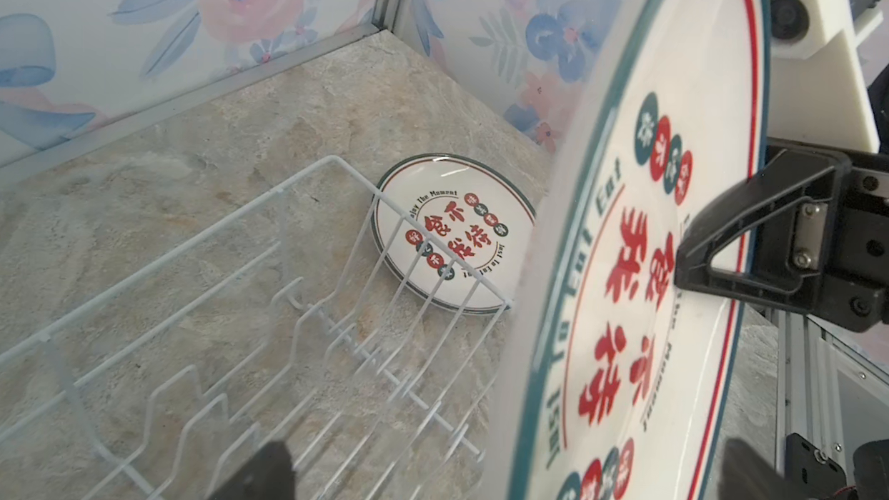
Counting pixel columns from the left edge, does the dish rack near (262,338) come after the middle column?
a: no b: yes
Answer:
a: no
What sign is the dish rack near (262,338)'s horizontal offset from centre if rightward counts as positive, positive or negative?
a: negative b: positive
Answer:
a: negative
